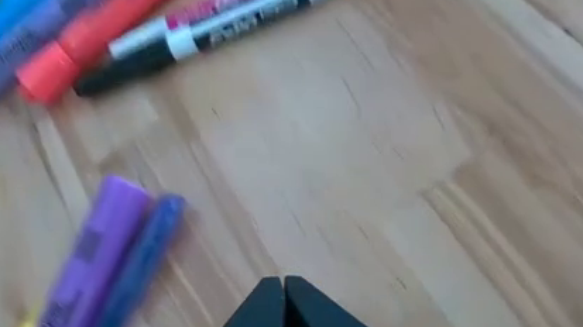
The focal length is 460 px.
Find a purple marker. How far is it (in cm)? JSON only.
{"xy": [72, 309], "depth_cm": 16.1}
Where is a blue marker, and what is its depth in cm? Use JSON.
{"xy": [129, 288], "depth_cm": 16.2}
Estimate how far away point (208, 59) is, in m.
0.192
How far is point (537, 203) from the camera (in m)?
0.139
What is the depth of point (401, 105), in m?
0.161
